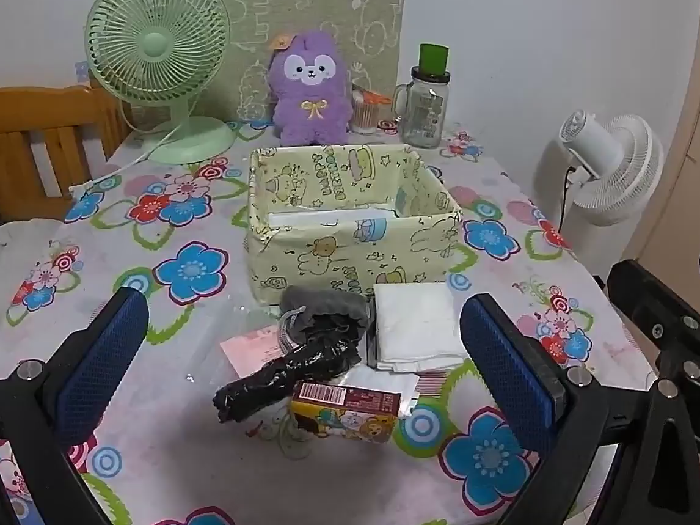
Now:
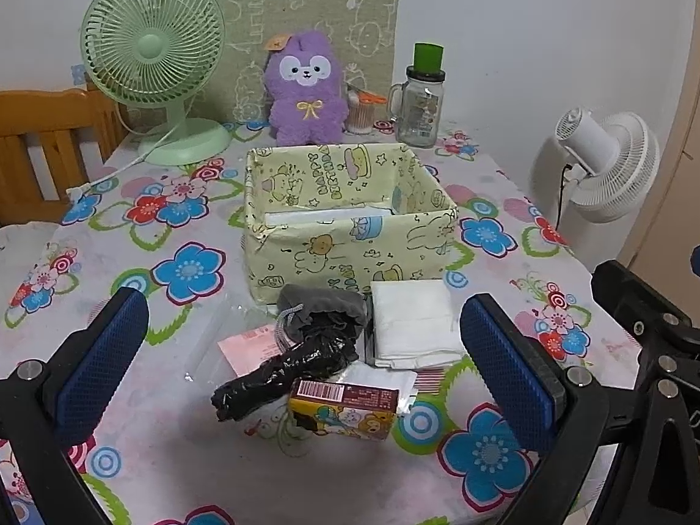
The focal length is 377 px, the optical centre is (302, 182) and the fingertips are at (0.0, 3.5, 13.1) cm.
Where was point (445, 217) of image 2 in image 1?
[449, 220]
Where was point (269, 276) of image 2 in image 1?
[271, 277]
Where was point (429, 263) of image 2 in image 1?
[433, 265]
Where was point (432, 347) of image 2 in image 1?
[435, 350]
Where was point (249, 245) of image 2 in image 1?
[252, 247]
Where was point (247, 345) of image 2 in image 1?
[249, 347]
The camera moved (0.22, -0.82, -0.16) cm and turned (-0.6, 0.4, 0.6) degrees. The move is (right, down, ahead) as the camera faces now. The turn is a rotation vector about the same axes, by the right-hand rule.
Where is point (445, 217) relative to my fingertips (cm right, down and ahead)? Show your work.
In image 1: (449, 220)
Lens distortion: small
With the camera's turn undone = (449, 220) rotated by (0.6, -0.4, -0.6) degrees = (446, 214)
Parallax in y = 214 - 217 = -3 px, too small to triangulate
Depth: about 32.9 cm
Right of the camera: about 13.2 cm
Down from the camera: about 3.2 cm
Offset = (right, down, depth) - fingertips = (13.2, 3.2, 32.9) - (0.0, 3.5, 13.1) = (13.2, -0.3, 19.8) cm
Would closing now pinch that exact spot? no
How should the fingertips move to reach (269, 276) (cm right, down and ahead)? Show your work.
In image 1: (271, 277)
Lens distortion: small
With the camera's turn undone = (271, 277) rotated by (0.6, -0.4, -0.6) degrees = (269, 273)
Parallax in y = 273 - 276 = -3 px, too small to triangulate
Depth: about 32.9 cm
Right of the camera: about -3.0 cm
Down from the camera: about 8.4 cm
Offset = (right, down, depth) - fingertips = (-3.0, 8.4, 32.9) - (0.0, 3.5, 13.1) = (-3.0, 4.9, 19.8) cm
Would closing now pinch that exact spot? no
